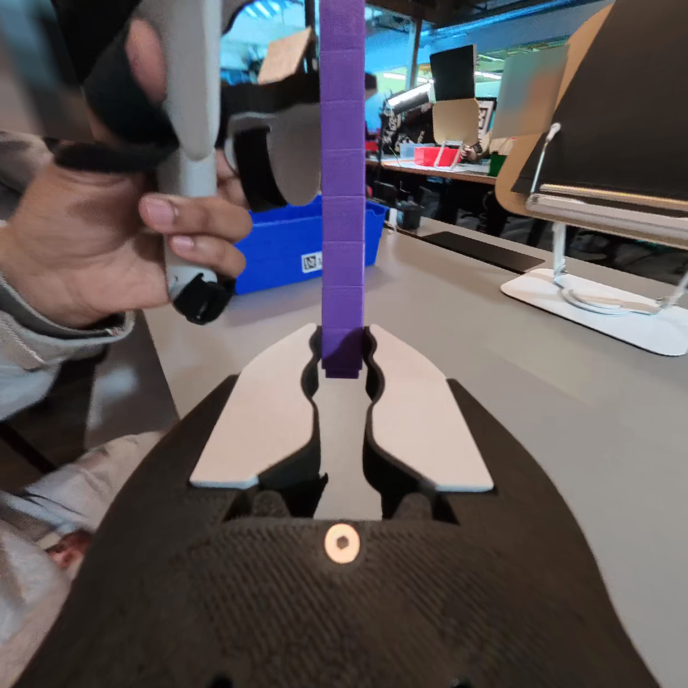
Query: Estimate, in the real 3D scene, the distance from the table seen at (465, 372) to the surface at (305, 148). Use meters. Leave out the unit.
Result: 0.259
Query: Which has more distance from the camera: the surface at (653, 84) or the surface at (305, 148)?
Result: surface at (653, 84)
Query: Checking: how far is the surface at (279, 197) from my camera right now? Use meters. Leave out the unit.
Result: 0.177
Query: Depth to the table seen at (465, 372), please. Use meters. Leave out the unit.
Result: 0.315
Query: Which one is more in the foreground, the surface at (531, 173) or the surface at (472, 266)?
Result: surface at (531, 173)
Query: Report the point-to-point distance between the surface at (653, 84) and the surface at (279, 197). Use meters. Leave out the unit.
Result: 0.434
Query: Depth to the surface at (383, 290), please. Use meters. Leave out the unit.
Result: 0.472
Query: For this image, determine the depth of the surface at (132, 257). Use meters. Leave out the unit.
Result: 0.167
